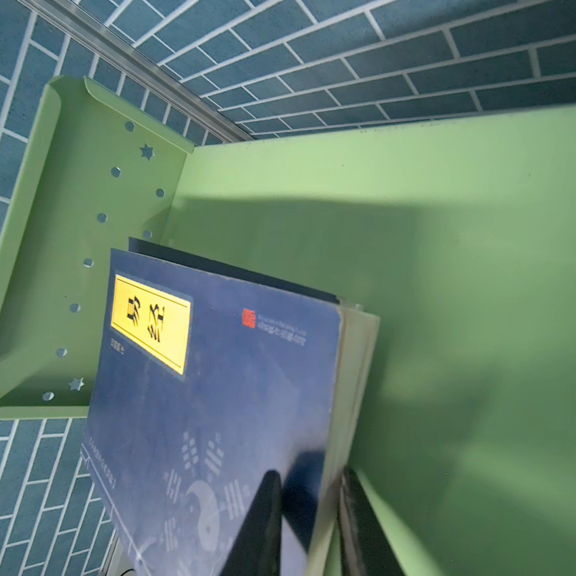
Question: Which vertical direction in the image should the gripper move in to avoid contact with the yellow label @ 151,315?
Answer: down

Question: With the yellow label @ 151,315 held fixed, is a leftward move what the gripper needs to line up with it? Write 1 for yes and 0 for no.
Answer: 1

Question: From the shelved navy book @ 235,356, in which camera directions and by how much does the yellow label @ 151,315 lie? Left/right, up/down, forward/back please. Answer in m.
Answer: 0.051 m left, then 0.011 m up, then 0.049 m forward

